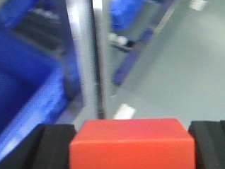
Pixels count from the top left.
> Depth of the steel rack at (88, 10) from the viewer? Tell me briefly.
Somewhere near 64.5cm.
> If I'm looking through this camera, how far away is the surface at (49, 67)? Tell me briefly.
Roughly 75.5cm.
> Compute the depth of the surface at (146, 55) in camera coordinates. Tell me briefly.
Looks like 132.7cm.
